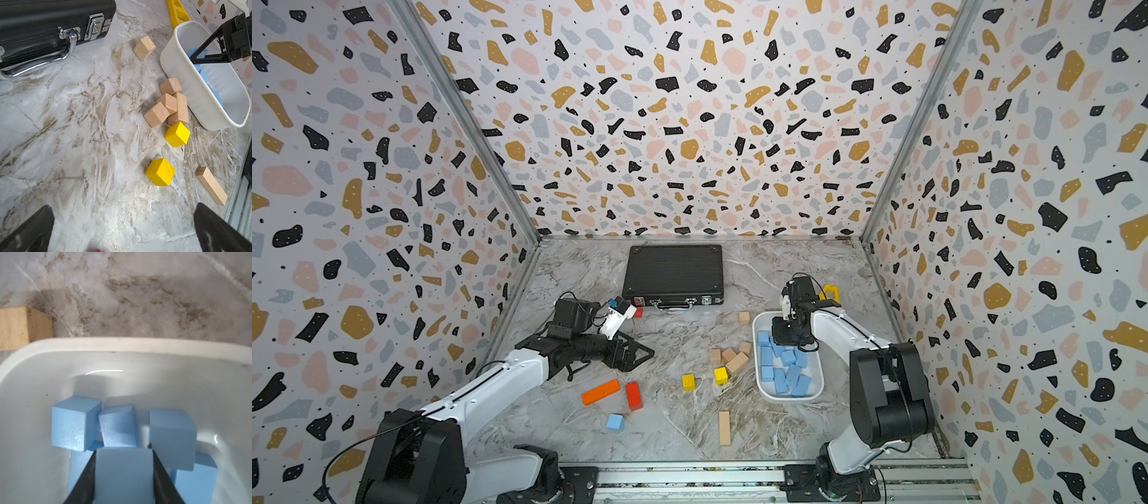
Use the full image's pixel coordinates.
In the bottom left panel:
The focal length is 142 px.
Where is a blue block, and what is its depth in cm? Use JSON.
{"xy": [124, 474], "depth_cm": 7.1}
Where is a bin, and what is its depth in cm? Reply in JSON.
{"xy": [121, 343], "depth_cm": 5.8}
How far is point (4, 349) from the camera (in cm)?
11.0
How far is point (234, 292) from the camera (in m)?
0.105
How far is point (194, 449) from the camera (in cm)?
9.3
